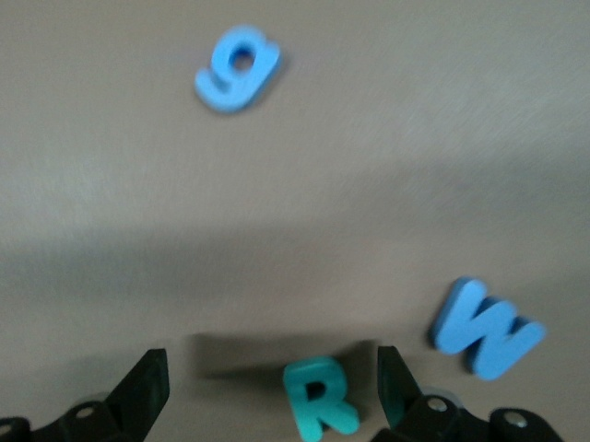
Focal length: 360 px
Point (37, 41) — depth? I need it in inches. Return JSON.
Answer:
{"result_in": 6.1}
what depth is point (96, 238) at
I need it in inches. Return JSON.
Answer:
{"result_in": 6.3}
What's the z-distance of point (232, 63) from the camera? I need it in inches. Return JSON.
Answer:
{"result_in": 5.8}
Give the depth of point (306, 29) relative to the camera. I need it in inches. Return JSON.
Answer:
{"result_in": 5.9}
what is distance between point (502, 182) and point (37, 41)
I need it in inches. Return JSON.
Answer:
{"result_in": 8.3}
